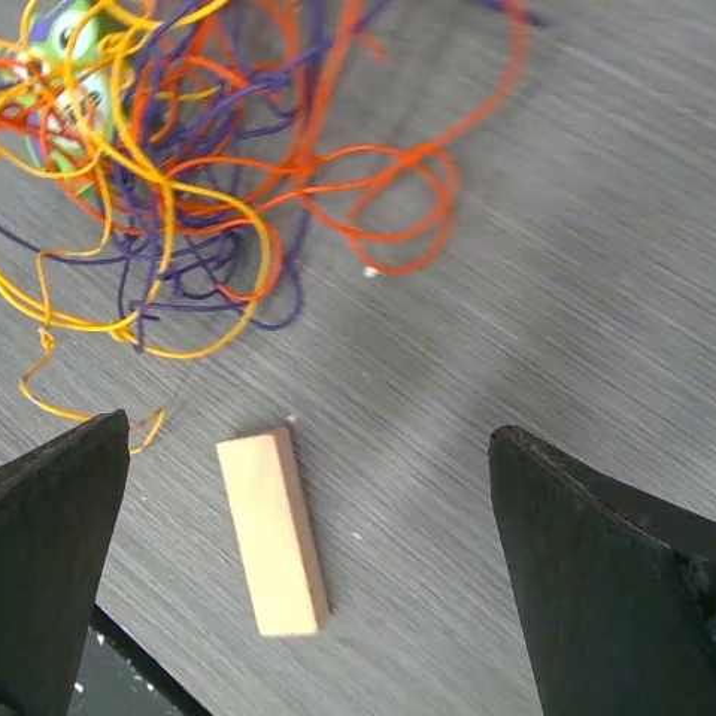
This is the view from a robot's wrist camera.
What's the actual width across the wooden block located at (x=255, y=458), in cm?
2.7 cm.
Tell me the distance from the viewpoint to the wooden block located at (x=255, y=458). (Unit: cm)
23.5 cm.
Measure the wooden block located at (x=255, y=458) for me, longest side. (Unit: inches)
3.0 in.
